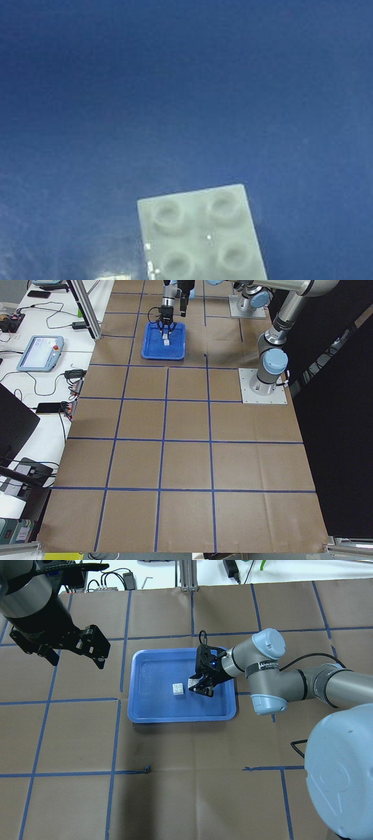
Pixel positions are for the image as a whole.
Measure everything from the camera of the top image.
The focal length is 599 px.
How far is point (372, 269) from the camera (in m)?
0.187
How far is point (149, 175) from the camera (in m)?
0.201
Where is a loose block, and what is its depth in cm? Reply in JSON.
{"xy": [202, 252], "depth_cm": 16.5}
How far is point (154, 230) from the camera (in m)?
0.169
